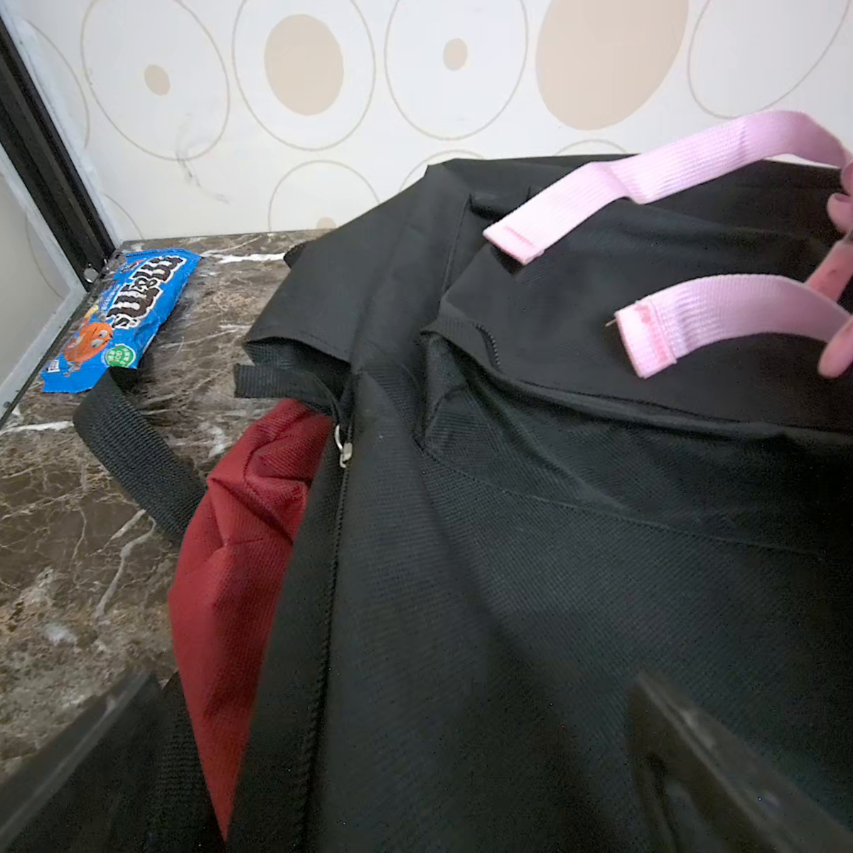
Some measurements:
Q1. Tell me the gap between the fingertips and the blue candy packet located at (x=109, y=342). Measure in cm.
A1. 26.9 cm away.

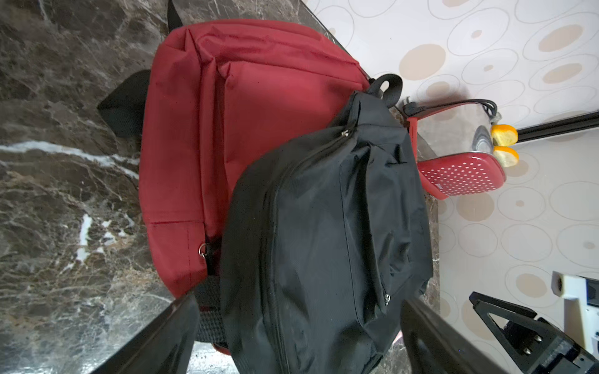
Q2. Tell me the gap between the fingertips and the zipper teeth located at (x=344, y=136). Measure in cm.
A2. 17.1 cm away.

